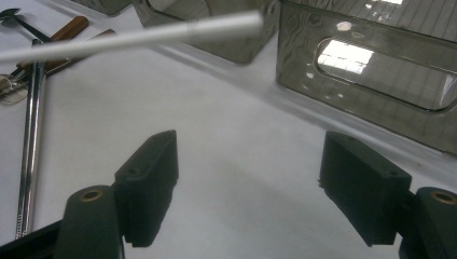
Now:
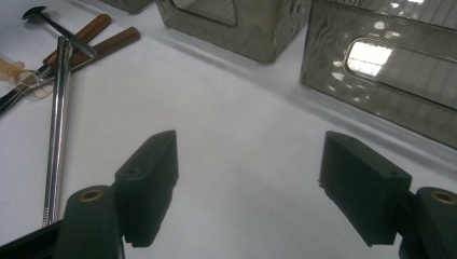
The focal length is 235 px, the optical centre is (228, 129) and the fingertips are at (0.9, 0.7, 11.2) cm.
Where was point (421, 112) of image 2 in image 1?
[389, 109]
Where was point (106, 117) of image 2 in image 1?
[83, 120]
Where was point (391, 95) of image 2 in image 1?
[361, 93]
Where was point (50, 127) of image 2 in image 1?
[24, 132]
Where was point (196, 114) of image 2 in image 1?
[176, 115]
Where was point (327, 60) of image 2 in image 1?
[299, 60]
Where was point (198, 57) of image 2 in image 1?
[177, 59]
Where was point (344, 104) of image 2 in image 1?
[317, 102]
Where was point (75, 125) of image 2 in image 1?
[50, 129]
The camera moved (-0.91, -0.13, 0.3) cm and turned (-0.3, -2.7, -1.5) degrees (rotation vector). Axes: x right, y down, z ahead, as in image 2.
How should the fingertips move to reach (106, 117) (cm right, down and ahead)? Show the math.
Match in image 1: (83, 120)
Lens distortion: small
With the camera's turn undone = (83, 120) rotated by (0.3, 2.7, 1.5) degrees = (98, 115)
Shift in x = 98 − 106 = -8 px, too small to triangulate
Depth ≈ 21.4 cm
Right of the camera = (x − centre x) × depth ÷ focal length = (106 − 228) × 21.4 ÷ 235 = -11.1 cm
Down from the camera = (y − centre y) × depth ÷ focal length = (117 − 129) × 21.4 ÷ 235 = -1.1 cm
From the fingertips = (right, down, depth) − fingertips = (-11.1, -1.1, 21.4) − (0.9, 0.7, 11.2) = (-12.0, -1.8, 10.2) cm
Between the fingers? no
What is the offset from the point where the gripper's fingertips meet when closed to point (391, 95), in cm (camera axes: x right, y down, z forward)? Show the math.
Match in image 1: (361, 93)
Lens distortion: small, but the point shifts too little to triangulate reliably
Depth ≈ 15.9 cm
Right of the camera ≈ 11.2 cm
Down from the camera ≈ -2.3 cm
From the fingertips = (right, down, depth) − fingertips = (11.2, -2.3, 15.9) − (0.9, 0.7, 11.2) = (10.3, -3.0, 4.7) cm
Between the fingers? no
